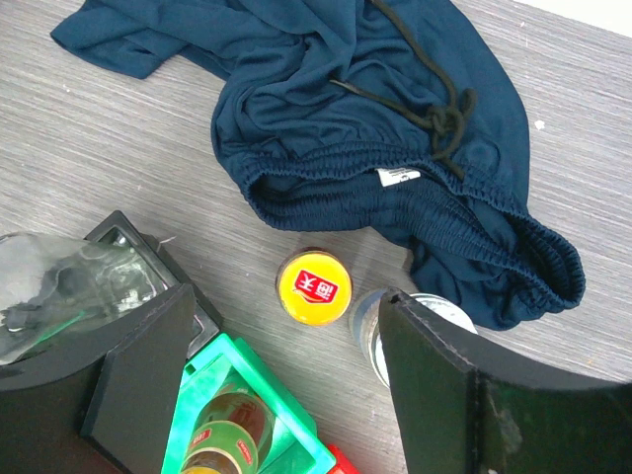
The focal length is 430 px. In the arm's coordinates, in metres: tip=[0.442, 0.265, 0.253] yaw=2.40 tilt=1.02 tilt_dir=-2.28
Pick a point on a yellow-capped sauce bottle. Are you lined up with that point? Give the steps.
Yellow-capped sauce bottle: pixel (227, 449)
Going straight down, the gripper lands at: (288, 296)
Error right in the picture ≈ -0.033 m
Error up in the picture ≈ -0.079 m
Picture right, in the arm's axes = (cos(yaw), sin(yaw)) = (cos(2.40), sin(2.40)) = (-0.737, 0.675)
Picture up, in the arm's axes = (-sin(yaw), cos(yaw)) = (-0.675, -0.737)
Move = error right × picture right + error up × picture up = -0.033 × (-0.737, 0.675) + (-0.079) × (-0.675, -0.737) = (0.078, 0.036) m
Goal = tip + move = (0.442, 0.265) + (0.078, 0.036) = (0.520, 0.301) m
Length of the move = √(0.078² + 0.036²) = 0.086 m
Lined up (within 0.02 m)? 0.086 ≥ 0.02, so no
